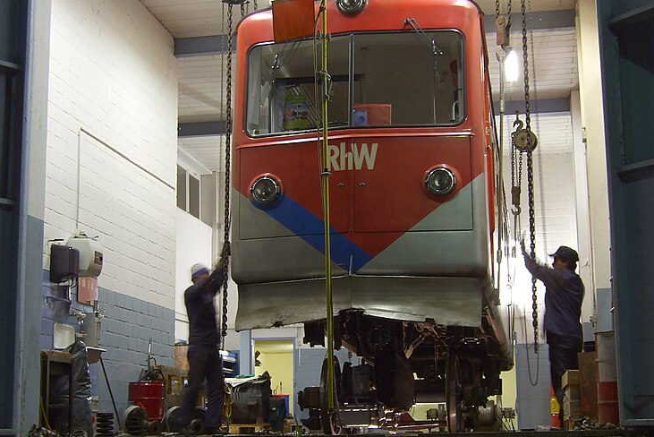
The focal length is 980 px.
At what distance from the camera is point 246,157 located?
25.2 feet

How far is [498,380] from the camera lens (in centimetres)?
1039

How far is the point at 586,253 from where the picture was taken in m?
19.4

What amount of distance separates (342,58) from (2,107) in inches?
100

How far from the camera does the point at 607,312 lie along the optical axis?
15.0m

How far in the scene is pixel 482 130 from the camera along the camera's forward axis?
289 inches

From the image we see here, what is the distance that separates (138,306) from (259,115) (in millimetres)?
7757

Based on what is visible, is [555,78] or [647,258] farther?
[555,78]

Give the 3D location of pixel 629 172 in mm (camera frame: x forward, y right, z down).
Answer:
(5690, 1747, -266)

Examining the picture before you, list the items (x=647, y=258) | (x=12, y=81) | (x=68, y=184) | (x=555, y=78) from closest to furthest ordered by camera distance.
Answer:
(x=647, y=258)
(x=12, y=81)
(x=68, y=184)
(x=555, y=78)

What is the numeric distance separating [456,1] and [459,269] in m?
2.19

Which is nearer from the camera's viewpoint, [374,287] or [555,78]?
[374,287]

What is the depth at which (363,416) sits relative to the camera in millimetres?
8170

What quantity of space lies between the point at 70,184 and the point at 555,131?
1364cm

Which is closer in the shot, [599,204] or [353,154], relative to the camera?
[353,154]

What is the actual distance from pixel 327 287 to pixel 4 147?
8.68 feet

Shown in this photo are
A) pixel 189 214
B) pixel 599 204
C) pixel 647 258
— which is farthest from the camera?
pixel 189 214

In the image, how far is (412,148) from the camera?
7.30 m

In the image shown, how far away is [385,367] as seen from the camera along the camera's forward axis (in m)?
7.81

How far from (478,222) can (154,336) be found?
9.41 meters

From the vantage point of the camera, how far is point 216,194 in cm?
2543

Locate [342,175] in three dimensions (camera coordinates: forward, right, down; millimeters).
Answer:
(7310, 113, -322)

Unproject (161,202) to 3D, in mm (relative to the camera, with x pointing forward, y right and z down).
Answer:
(16450, -2765, -262)
